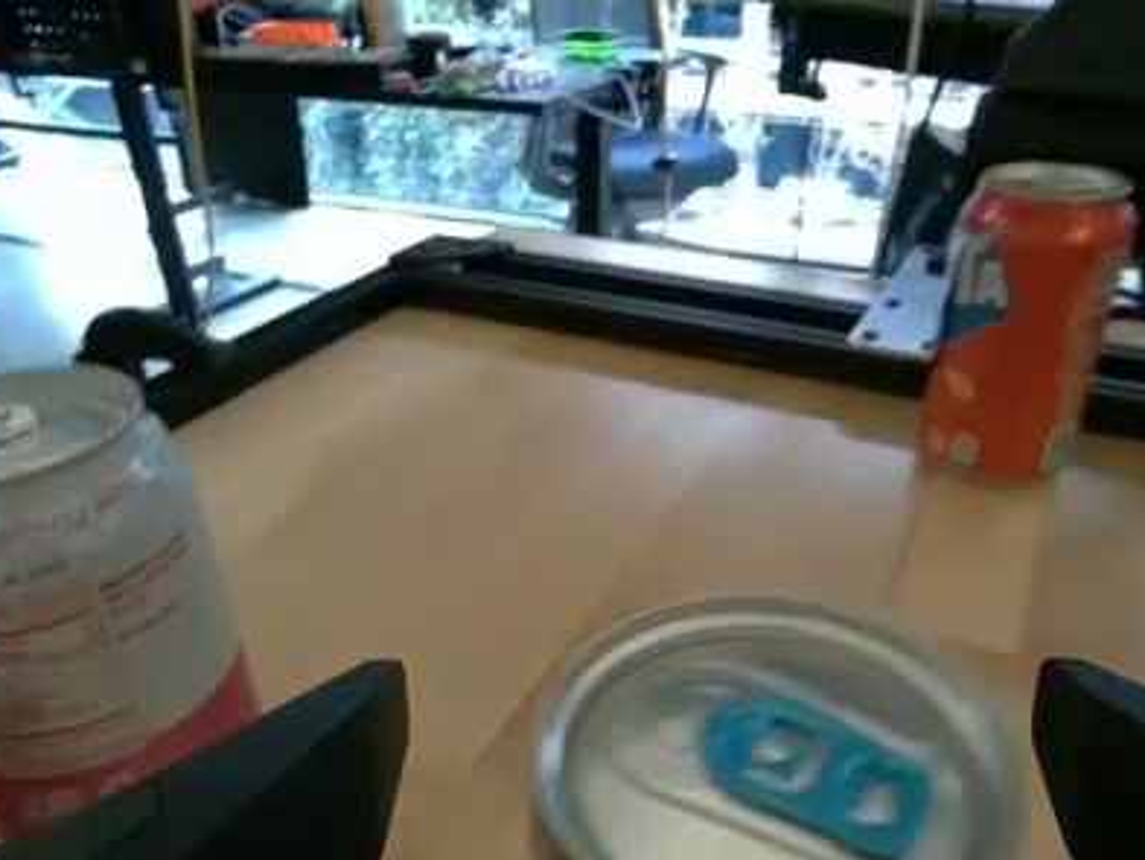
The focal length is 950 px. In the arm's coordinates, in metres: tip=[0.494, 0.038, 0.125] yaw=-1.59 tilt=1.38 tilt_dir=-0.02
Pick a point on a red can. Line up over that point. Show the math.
Red can: at (1050, 217)
Where the gripper would land: below the picture
Gap right in the picture ≈ 0.149 m
Gap up in the picture ≈ 0.276 m
Picture right, in the arm's axes = (cos(yaw), sin(yaw)) = (cos(-1.59), sin(-1.59)) = (-0.019, -1.000)
Picture up, in the arm's axes = (-sin(yaw), cos(yaw)) = (1.000, -0.019)
Move = gap right × picture right + gap up × picture up = 0.149 × (-0.019, -1.000) + 0.276 × (1.000, -0.019) = (0.273, -0.154) m
Target = tip + move = (0.494, 0.038) + (0.273, -0.154) = (0.767, -0.116) m
Distance to move = √(0.273² + (-0.154)²) = 0.313 m
Lined up before moving (within 0.02 m)? 0.313 ≥ 0.02, so no
